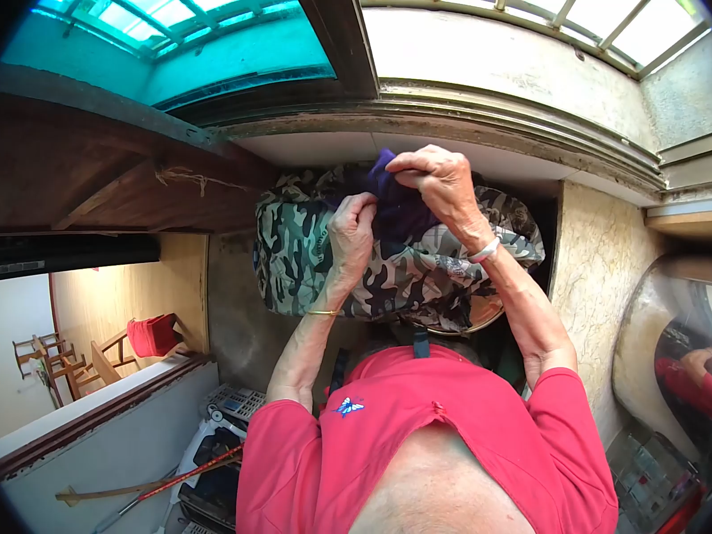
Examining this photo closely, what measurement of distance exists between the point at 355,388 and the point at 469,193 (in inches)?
10.34

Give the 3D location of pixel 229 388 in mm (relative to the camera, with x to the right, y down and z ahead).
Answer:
(-792, 747, 1457)

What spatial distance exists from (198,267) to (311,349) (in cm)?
142.2

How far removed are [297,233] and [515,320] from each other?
0.389m

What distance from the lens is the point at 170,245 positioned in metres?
1.486

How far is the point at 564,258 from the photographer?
0.372 meters

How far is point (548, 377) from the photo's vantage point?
235 mm

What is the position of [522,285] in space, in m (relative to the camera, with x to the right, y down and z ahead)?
(0.192, 0.020, 0.276)

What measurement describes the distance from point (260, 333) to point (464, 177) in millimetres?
1434

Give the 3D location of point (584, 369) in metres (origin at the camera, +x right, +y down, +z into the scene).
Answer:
(0.448, 0.201, 0.371)

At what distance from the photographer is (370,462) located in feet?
0.620

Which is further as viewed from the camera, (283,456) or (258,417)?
(258,417)

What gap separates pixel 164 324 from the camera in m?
1.398

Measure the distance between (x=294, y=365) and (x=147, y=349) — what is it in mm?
1550

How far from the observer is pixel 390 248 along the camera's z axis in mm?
424

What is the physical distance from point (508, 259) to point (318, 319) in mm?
265

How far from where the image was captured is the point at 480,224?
28.5cm

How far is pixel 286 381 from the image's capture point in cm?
36.2

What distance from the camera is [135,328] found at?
1310mm
